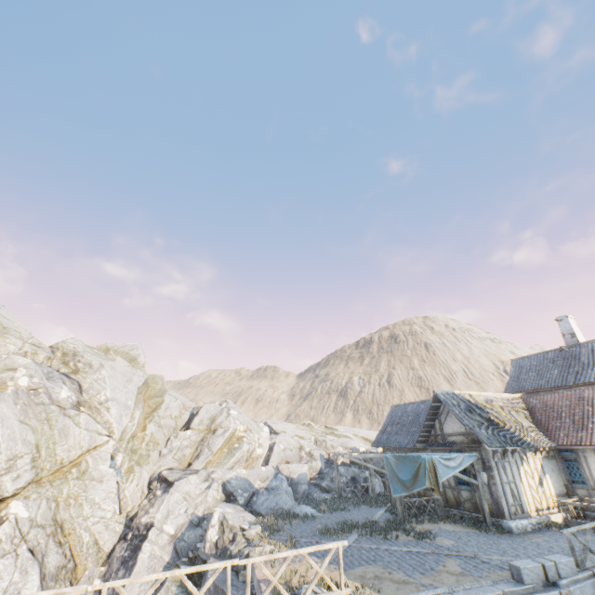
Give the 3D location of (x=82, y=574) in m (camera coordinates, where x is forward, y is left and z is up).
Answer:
(14.89, 10.77, -13.84)

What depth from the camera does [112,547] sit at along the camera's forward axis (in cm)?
1616

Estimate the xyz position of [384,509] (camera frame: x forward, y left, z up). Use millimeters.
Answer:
(18266, -5337, -12986)

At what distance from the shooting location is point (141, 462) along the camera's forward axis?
66.4ft

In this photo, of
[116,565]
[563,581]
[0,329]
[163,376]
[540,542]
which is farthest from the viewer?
[163,376]

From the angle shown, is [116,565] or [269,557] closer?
[269,557]

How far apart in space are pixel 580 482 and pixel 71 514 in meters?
26.8

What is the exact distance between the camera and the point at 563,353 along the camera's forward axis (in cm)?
2267

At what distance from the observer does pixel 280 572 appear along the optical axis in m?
7.30

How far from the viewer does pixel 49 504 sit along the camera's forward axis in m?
15.3

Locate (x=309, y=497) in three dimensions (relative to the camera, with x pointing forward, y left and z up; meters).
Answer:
(21.52, -0.84, -14.49)

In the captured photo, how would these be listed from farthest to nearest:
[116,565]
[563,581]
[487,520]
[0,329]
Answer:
[0,329]
[116,565]
[487,520]
[563,581]

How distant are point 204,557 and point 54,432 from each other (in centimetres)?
1134

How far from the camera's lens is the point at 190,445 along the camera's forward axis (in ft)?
74.5

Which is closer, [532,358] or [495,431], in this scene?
[495,431]

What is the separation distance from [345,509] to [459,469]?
765cm

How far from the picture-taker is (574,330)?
2280 centimetres

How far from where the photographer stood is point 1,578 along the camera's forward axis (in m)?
12.6

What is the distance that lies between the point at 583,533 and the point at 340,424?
65.8 meters

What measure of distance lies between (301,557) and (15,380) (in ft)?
61.6

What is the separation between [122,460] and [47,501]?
13.7 feet

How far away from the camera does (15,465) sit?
15070mm

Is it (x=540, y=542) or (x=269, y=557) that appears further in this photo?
(x=540, y=542)
